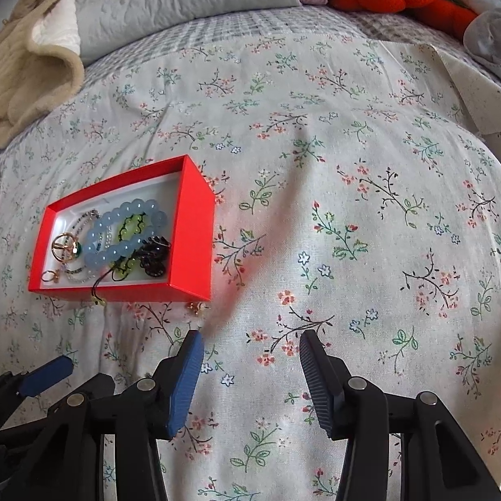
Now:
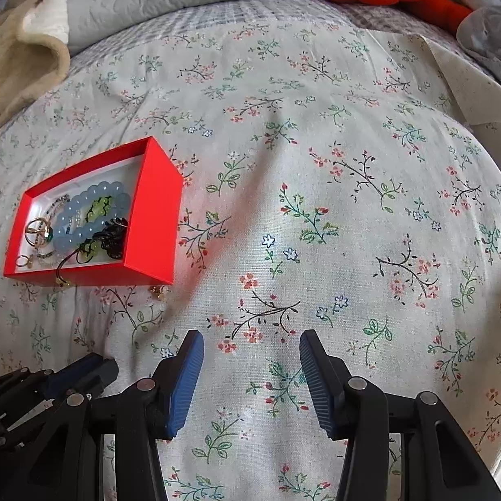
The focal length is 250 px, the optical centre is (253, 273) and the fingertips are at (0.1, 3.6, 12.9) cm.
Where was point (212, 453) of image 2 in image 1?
[251, 462]
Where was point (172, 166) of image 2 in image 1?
[205, 183]
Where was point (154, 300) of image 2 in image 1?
[192, 317]
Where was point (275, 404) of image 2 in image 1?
[311, 413]
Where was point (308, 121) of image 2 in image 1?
[333, 138]
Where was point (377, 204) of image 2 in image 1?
[402, 220]
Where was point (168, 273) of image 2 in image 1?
[205, 290]
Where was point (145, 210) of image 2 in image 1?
[185, 229]
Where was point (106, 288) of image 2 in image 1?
[139, 304]
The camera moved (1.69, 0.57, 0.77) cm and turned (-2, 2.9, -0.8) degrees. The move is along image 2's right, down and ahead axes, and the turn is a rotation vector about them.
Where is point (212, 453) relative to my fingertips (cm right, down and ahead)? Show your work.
Match in image 1: (251, 462)
Lens distortion: too large to triangulate
Depth by eye: about 13.5 cm
Right of the camera: about -2.8 cm
Down from the camera: about 12.1 cm
Offset = (right, down, depth) - fingertips = (-2.8, 12.1, 13.5) - (0.1, 3.6, 12.9) = (-2.9, 8.5, 0.6) cm
Between the fingers? no
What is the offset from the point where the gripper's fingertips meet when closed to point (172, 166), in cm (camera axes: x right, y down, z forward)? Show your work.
Match in image 1: (205, 183)
Lens distortion: too large to triangulate
Depth by eye: about 17.6 cm
Right of the camera: about -6.4 cm
Down from the camera: about -8.4 cm
Offset = (right, down, depth) - fingertips = (-6.4, -8.4, 17.6) - (0.1, 3.6, 12.9) = (-6.5, -12.0, 4.7) cm
Between the fingers? no
